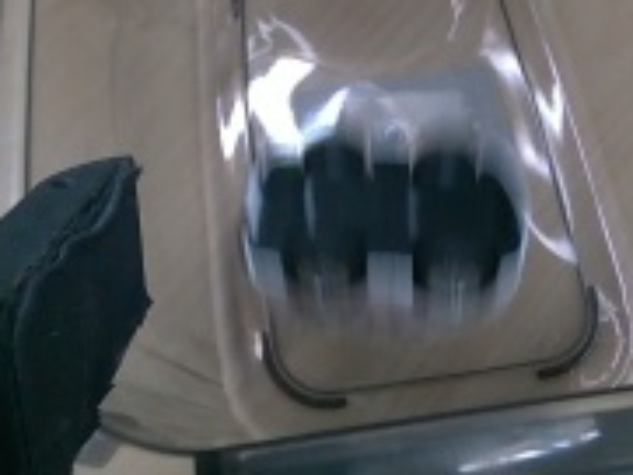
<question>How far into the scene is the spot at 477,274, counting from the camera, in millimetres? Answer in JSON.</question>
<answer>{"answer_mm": 218}</answer>
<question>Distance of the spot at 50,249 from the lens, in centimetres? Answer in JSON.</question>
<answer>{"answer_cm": 7.7}</answer>
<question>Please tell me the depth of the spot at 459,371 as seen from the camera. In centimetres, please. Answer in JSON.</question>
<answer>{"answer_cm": 23.4}</answer>
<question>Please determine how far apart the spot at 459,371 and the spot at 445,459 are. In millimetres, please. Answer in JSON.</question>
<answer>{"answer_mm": 132}</answer>
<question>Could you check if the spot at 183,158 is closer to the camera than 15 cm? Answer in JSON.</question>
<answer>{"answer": false}</answer>
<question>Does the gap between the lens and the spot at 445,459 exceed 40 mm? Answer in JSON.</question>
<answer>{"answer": true}</answer>
